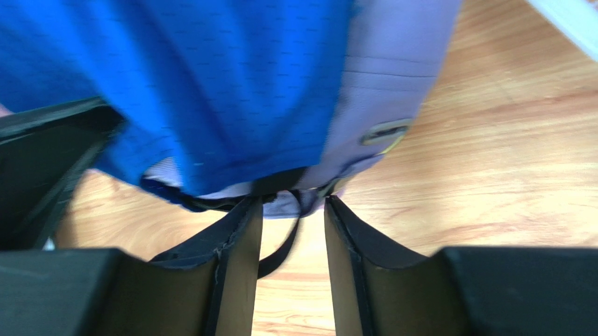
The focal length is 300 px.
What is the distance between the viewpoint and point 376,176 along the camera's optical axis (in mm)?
289

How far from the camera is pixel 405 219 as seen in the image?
27.8 centimetres

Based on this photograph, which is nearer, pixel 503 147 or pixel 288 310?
pixel 503 147

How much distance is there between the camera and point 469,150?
0.821 ft

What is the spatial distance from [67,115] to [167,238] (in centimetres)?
39.9

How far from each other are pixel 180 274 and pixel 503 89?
275mm

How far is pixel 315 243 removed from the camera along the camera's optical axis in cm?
32.5

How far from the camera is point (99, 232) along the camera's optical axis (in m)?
0.54

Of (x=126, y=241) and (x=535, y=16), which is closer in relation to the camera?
(x=535, y=16)

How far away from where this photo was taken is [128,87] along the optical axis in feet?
0.26

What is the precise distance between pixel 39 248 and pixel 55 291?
9.8 cm

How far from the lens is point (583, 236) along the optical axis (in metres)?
0.22

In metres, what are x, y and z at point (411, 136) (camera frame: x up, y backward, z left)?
(0.027, -0.272, -0.105)

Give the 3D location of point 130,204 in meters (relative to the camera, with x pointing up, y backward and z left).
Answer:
(-0.061, -0.487, 0.267)

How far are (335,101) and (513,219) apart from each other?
22.6 cm

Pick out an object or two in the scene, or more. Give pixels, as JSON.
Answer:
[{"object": "black strap", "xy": [285, 251]}, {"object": "lavender cap", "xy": [400, 70]}]

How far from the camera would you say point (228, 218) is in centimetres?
10.9

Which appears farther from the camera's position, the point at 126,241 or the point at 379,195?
the point at 126,241
